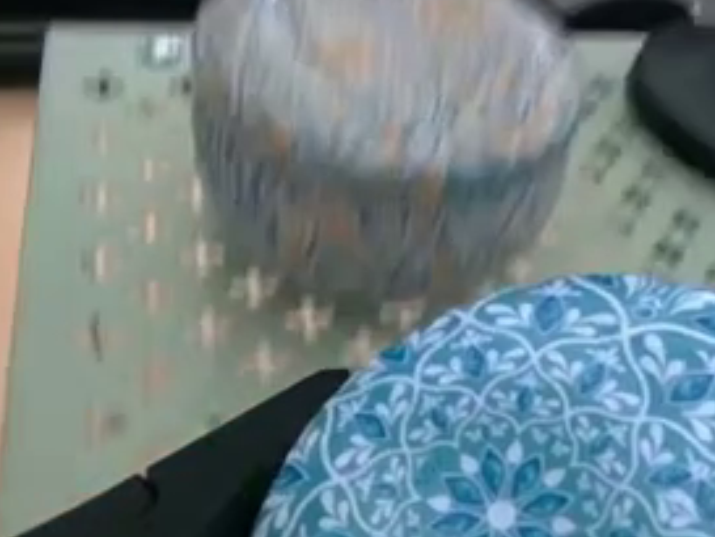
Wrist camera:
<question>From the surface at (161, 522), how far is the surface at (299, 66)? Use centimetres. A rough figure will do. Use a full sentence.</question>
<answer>The distance from the surface at (161, 522) to the surface at (299, 66) is 7 cm.</answer>
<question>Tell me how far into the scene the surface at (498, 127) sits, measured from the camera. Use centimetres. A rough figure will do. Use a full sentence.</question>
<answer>In this image, the depth of the surface at (498, 127) is roughly 12 cm.</answer>
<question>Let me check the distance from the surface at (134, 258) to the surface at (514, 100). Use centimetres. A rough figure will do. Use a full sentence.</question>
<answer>The segment joining the surface at (134, 258) and the surface at (514, 100) has a length of 7 cm.</answer>
